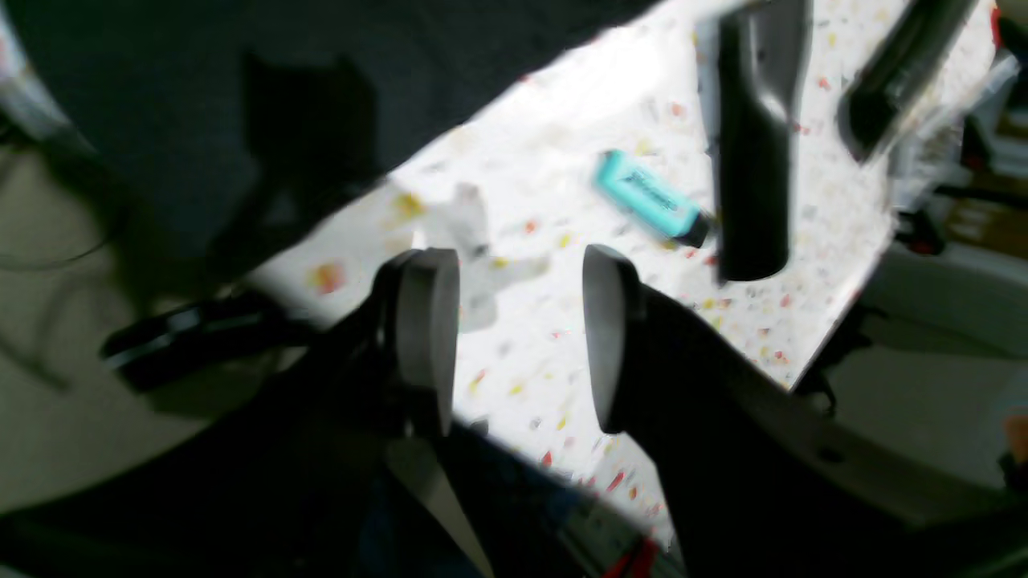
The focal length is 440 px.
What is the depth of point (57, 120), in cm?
12.2
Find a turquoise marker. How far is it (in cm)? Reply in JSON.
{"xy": [637, 189], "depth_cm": 24.7}
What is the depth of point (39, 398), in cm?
70.2
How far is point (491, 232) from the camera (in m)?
0.219
